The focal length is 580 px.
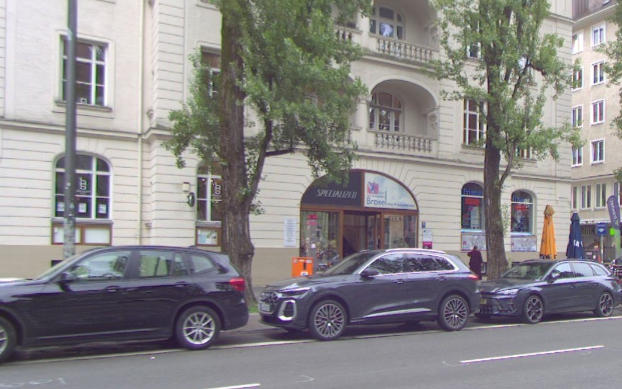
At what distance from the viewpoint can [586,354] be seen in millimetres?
7838

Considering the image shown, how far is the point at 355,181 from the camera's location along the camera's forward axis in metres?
24.4

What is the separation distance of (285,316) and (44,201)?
13927 mm

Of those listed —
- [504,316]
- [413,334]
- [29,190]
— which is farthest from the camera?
[29,190]

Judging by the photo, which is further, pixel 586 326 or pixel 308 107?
pixel 308 107

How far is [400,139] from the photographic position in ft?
89.5

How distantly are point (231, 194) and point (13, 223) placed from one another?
9.27 meters

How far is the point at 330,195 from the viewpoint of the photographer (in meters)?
23.9

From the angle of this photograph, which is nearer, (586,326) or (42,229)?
(586,326)

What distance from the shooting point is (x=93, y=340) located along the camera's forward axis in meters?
10.0

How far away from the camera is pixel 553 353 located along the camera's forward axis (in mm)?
7945

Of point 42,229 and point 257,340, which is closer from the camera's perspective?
point 257,340

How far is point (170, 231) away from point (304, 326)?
10.8 metres

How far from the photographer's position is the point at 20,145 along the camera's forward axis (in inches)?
823

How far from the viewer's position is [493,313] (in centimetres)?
1357

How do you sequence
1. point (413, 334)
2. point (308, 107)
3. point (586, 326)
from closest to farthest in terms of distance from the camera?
point (413, 334) < point (586, 326) < point (308, 107)

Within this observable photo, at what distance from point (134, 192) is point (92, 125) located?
8.53 ft

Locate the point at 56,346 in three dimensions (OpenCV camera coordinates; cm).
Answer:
(-405, 236, 964)

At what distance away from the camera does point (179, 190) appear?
21.4 metres

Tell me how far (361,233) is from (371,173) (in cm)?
282

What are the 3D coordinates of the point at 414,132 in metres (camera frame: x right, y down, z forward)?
(4.70, -2.66, 25.71)

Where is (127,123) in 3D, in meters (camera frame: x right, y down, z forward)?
(-6.62, -2.45, 22.32)

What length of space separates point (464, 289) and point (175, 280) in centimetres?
590
